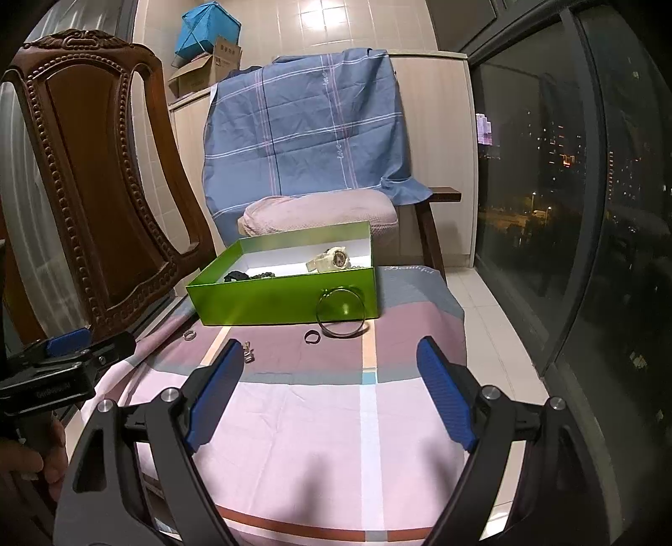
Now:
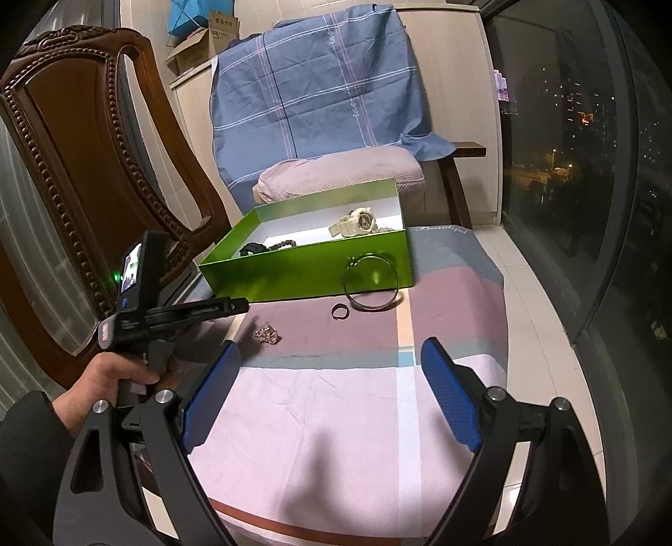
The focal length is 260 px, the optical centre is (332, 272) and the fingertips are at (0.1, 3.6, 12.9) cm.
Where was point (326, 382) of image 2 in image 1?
[297, 395]
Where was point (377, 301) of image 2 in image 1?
[346, 329]
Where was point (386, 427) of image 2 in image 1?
[349, 433]
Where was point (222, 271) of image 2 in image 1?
[206, 294]
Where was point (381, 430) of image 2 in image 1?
[345, 435]
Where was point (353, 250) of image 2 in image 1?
[326, 283]
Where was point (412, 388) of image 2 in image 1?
[374, 401]
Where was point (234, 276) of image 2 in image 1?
[217, 300]
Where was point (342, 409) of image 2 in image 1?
[311, 418]
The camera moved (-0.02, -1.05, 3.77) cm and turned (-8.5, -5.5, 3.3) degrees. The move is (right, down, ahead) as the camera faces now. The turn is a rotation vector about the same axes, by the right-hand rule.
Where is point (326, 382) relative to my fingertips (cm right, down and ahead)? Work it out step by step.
Match in image 1: (297, 395)
Lens distortion: too large to triangulate
Depth ~ 21.5 cm
Right of the camera ~ -0.5 cm
Down from the camera ~ 9.7 cm
From the fingertips = (right, down, depth) - fingertips = (-0.5, 9.7, 21.5) - (0.1, 3.6, 12.9) = (-0.6, 6.1, 8.6) cm
Between the fingers? no
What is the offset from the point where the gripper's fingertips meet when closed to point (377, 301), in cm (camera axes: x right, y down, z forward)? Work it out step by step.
Match in image 1: (346, 329)
Lens distortion: too large to triangulate
Depth ~ 28.5 cm
Right of the camera ~ 5.1 cm
Down from the camera ~ 3.2 cm
From the fingertips = (right, down, depth) - fingertips = (5.1, 3.2, 28.5) - (0.1, 3.6, 12.9) = (5.0, -0.4, 15.6) cm
Between the fingers? no
